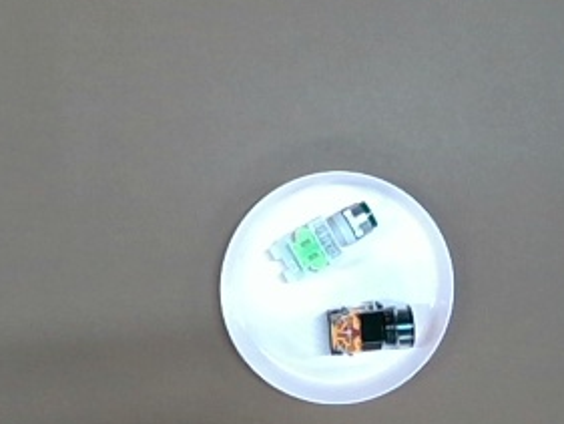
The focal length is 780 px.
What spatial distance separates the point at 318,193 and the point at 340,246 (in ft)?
0.158

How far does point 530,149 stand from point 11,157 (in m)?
0.415

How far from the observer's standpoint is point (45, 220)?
2.042ft

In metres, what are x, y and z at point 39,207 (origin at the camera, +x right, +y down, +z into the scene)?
(-0.194, -0.003, 0.622)

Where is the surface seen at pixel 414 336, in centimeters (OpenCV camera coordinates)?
(10.4, 9.8, 60.4)

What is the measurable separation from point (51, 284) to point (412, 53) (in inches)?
13.45

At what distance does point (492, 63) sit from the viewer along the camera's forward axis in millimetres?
630

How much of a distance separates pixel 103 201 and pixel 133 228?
32 millimetres

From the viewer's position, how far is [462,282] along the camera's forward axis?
2.067 ft

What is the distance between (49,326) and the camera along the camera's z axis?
2.042 feet

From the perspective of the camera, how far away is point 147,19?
0.624m

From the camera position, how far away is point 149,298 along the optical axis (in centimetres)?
62.4

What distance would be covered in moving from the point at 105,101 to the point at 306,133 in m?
0.161

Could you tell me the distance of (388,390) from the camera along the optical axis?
60.8 centimetres

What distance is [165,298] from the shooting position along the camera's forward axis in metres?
0.625

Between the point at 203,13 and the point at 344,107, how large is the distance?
0.132m

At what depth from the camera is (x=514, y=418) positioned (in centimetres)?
63.1

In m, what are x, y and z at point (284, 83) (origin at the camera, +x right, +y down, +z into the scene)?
(0.001, -0.100, 0.627)
